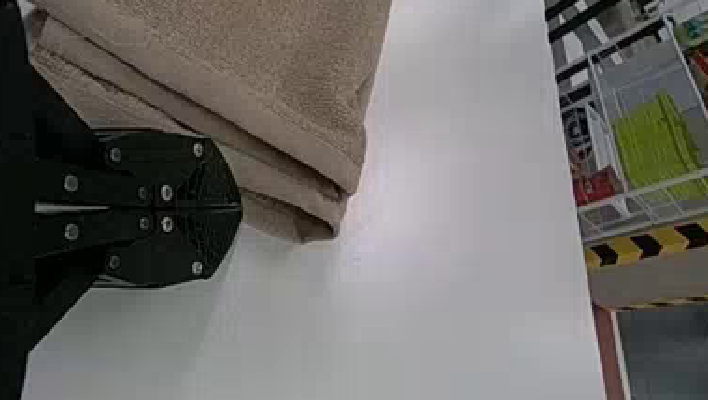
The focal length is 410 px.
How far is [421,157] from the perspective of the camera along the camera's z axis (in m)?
0.329

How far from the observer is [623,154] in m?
1.430

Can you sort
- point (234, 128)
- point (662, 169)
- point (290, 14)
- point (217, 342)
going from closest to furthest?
point (217, 342), point (234, 128), point (290, 14), point (662, 169)

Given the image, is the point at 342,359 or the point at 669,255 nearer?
the point at 342,359

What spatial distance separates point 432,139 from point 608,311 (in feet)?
9.364

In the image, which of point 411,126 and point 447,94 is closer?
point 411,126

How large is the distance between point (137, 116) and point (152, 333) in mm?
102

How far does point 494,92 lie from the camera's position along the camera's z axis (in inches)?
18.45

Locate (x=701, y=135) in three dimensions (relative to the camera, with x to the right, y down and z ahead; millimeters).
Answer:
(1295, -241, 1436)

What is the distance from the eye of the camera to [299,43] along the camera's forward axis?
9.87 inches

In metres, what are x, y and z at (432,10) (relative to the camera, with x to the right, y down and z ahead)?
(0.085, -0.204, 0.433)

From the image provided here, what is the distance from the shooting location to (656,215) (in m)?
1.414

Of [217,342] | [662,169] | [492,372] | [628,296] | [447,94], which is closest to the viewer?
[217,342]

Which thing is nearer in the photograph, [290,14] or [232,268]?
[232,268]

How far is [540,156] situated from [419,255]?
29.7 cm

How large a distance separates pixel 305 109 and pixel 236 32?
5.5 centimetres

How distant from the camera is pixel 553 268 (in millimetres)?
422

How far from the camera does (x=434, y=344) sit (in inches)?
10.56

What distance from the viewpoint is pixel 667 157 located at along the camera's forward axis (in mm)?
1274

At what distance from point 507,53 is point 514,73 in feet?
0.105

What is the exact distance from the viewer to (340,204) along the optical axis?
0.759 ft

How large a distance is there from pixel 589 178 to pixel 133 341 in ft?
5.637

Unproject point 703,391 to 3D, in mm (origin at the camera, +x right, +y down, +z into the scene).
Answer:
(2949, 1617, 3227)
